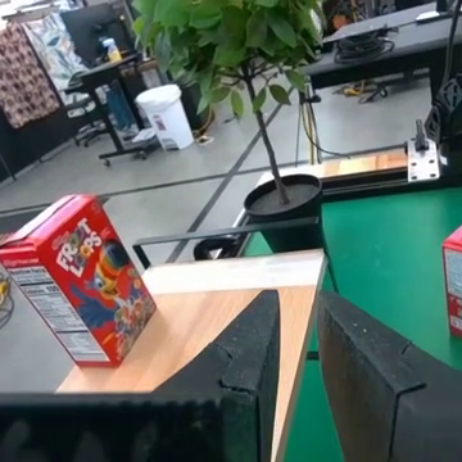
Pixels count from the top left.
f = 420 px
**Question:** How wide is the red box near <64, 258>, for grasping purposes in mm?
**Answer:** Roughly 79 mm.

